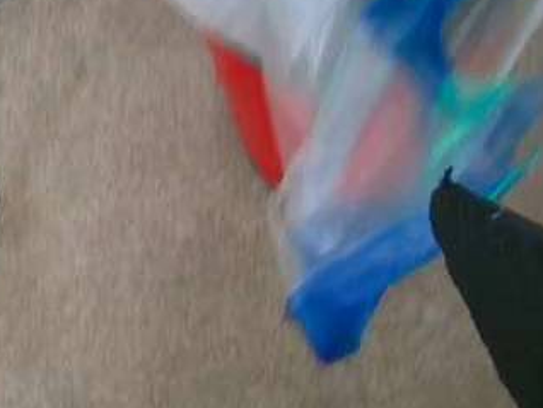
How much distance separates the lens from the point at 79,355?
0.43 meters

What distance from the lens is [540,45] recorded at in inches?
18.70

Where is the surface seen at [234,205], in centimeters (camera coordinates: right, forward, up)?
(-3.2, 46.1, -0.1)

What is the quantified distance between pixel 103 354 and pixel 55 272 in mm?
74

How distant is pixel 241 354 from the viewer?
425 mm

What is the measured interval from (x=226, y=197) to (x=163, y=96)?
100 mm

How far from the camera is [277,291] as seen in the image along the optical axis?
0.44 m

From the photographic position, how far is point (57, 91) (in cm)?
51.7

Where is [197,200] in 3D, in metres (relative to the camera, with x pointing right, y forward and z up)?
(-0.063, 0.465, 0.002)

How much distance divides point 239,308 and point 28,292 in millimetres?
187

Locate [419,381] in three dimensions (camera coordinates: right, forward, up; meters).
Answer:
(0.098, 0.407, -0.091)

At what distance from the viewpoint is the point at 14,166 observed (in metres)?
0.50

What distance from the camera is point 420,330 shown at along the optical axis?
418 millimetres

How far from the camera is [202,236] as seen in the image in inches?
17.92

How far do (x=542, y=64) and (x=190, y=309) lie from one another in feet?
1.00

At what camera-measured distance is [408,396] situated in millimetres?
405

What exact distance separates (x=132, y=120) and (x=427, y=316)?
0.895 ft
